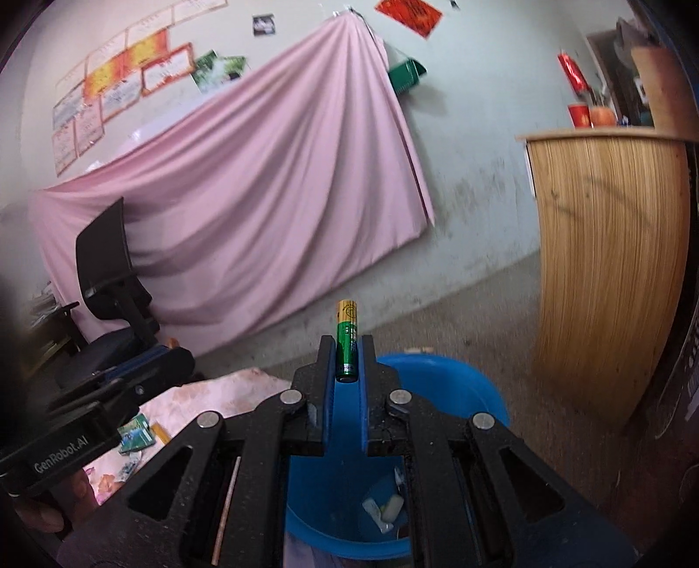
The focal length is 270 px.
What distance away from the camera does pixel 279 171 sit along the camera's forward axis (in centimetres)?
97.8

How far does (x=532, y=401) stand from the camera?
1.948ft

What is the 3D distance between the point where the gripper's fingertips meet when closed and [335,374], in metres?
0.02

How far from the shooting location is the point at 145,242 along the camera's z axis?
2.932 ft

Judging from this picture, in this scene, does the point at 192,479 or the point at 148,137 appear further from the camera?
the point at 148,137

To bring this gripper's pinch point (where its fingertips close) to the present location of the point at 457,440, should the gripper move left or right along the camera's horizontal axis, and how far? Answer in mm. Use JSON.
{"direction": "right", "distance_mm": 32}

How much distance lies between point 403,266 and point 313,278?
435 mm

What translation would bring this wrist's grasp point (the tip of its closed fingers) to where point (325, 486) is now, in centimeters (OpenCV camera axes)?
(-2.9, 26.6, 17.2)

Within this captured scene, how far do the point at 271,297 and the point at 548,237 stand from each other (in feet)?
3.20

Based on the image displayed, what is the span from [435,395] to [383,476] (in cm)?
23.6

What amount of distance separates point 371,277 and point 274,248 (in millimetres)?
456

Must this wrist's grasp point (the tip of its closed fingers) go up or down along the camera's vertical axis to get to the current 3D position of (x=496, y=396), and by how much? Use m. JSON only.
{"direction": "down", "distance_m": 0.086}

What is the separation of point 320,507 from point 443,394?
0.741 ft

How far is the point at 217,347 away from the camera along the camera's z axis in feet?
3.47

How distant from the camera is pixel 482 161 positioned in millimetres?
1193

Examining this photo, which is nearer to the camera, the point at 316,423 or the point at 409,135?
the point at 316,423

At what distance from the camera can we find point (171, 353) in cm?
11.7

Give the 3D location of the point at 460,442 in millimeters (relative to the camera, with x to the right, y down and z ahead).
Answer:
(34, 48, 62)

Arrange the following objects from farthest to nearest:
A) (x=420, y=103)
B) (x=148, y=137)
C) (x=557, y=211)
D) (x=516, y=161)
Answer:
(x=516, y=161)
(x=420, y=103)
(x=148, y=137)
(x=557, y=211)

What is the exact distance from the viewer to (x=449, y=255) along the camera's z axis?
1284 mm

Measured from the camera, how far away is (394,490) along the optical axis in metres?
0.36

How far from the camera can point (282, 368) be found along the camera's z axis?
3.930 ft

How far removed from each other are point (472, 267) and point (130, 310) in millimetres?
1544

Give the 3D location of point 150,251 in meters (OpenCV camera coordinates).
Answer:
(-0.804, -0.109, 0.898)

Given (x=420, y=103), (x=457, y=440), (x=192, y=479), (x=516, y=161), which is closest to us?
(x=192, y=479)

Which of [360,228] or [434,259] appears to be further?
[434,259]

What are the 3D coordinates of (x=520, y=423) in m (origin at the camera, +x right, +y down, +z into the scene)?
(0.495, 0.409, 0.554)
